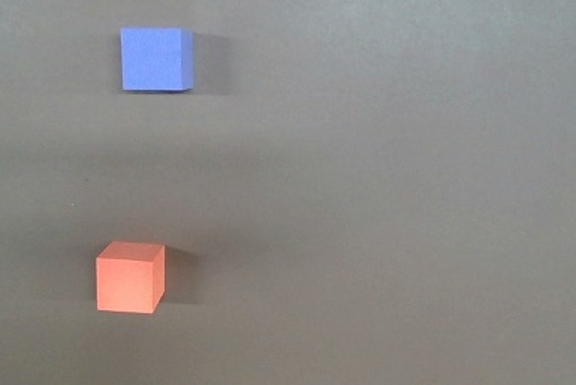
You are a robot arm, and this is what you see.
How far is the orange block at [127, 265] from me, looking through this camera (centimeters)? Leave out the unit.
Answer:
62.0
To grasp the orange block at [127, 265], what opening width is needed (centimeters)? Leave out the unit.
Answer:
7.2
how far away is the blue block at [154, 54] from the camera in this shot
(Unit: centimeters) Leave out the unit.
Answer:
56.7
